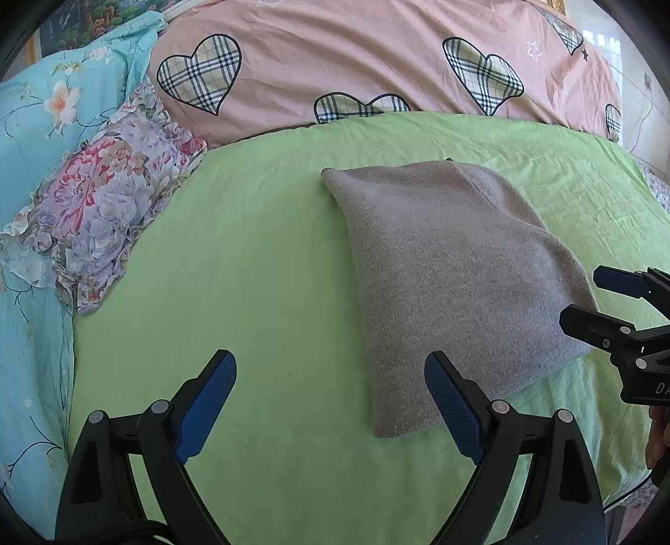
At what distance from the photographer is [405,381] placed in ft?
0.509

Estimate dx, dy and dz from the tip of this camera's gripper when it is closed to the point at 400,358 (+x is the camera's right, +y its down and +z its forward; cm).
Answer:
(4.6, 1.5, 3.1)

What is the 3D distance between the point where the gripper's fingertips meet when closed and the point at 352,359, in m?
0.083

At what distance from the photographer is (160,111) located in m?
0.388

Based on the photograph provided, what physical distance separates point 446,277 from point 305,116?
0.462 meters

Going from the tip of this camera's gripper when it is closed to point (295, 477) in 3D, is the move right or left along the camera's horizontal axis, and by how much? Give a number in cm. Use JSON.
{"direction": "left", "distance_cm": 2.5}

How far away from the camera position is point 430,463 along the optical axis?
144 mm

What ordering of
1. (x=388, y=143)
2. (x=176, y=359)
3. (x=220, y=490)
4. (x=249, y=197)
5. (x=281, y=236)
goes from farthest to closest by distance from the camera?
(x=388, y=143)
(x=249, y=197)
(x=281, y=236)
(x=176, y=359)
(x=220, y=490)

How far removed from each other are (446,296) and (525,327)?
2.87 inches

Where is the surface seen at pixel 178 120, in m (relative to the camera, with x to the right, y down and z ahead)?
(-0.343, -0.366, 0.429)

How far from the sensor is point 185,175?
1.492 feet

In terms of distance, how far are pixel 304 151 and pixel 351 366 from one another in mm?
372

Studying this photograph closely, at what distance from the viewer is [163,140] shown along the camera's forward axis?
41.1 centimetres

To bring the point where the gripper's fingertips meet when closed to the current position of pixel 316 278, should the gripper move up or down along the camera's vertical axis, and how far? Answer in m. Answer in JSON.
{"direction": "up", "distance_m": 0.040}

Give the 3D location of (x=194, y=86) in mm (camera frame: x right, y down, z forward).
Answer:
(-281, -407, 370)

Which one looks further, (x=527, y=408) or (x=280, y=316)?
(x=280, y=316)

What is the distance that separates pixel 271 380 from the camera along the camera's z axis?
0.673ft

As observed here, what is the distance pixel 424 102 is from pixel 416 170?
27.6 centimetres

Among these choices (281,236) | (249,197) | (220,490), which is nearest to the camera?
(220,490)

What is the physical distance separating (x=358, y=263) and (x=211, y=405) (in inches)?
6.25

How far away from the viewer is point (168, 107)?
0.400 meters

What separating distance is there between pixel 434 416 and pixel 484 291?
0.098 meters

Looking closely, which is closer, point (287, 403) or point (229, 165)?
point (287, 403)

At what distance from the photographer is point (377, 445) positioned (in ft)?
0.525

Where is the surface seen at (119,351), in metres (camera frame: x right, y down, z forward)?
(-0.266, 0.087, 0.240)

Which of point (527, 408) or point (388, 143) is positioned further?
point (388, 143)

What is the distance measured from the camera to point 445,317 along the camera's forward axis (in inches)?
6.60
